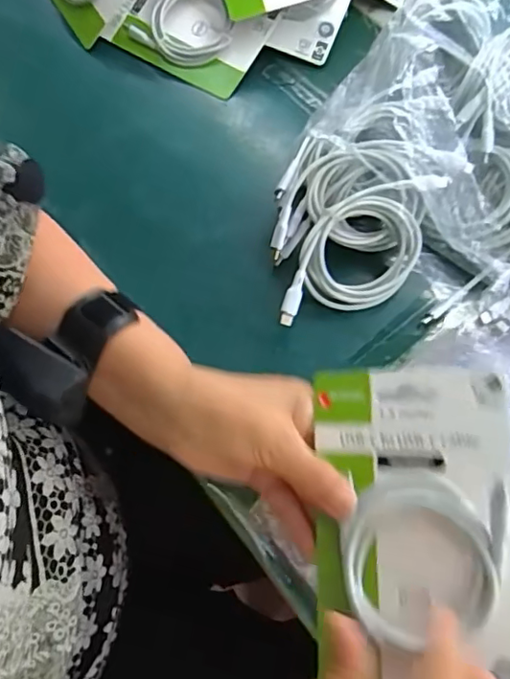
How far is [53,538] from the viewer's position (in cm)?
32.7

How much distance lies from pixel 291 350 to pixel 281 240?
0.272ft

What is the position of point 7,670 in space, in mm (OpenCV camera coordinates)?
(-108, 143, 239)

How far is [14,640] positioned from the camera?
24.6cm

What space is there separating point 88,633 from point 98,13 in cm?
54.5

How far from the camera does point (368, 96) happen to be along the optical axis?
0.47 metres

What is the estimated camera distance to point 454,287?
45.5 centimetres

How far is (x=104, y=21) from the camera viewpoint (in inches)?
21.13

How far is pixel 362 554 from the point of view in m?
0.30

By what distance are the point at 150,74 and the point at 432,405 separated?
16.41 inches

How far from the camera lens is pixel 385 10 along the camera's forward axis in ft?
1.91

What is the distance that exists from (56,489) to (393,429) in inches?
8.03

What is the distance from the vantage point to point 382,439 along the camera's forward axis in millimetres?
325

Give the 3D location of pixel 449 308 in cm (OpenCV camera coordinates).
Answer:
(14.1, -2.3, 44.6)

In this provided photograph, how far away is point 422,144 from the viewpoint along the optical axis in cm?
43.9

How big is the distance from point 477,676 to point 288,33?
52.4 centimetres

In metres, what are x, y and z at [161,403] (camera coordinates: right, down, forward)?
(-0.056, 0.037, 0.327)

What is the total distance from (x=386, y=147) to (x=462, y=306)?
5.20 inches
